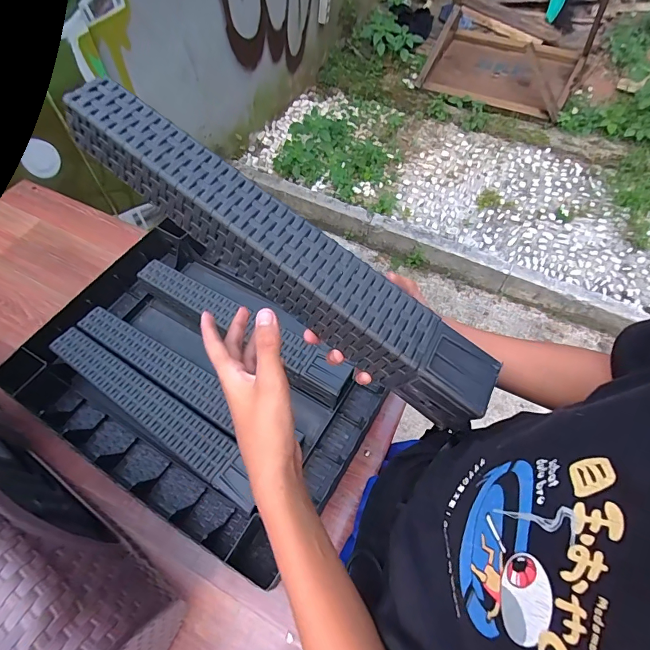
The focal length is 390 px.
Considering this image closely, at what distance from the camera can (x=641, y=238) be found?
1.749 meters

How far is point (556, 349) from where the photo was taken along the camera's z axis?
416 mm

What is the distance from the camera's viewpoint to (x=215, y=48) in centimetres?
175.1

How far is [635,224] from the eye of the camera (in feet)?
5.855

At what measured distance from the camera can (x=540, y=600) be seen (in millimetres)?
187

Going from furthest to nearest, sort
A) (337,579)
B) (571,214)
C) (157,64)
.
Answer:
(571,214)
(157,64)
(337,579)

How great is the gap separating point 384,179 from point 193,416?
67.66 inches

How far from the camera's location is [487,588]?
0.738 feet

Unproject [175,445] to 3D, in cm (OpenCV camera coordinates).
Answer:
(-21.4, 17.2, 56.5)

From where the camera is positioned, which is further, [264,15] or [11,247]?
[264,15]

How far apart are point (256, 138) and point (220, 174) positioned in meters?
2.087

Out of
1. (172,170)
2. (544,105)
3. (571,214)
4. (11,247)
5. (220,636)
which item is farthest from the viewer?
(544,105)

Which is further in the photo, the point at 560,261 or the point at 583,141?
the point at 583,141

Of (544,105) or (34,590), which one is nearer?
(34,590)

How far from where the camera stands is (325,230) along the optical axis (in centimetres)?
192.8

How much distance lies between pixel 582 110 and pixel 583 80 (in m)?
0.286

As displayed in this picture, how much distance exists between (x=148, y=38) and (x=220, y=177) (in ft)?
5.084

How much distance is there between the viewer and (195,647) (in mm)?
502

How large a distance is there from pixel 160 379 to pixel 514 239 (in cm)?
162.8

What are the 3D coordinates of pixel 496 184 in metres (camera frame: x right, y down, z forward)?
(0.846, -0.694, 1.946)

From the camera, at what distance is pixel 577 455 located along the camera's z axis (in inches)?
8.67

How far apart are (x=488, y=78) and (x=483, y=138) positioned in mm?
472

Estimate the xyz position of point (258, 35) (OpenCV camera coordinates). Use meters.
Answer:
(-0.337, -1.463, 1.993)
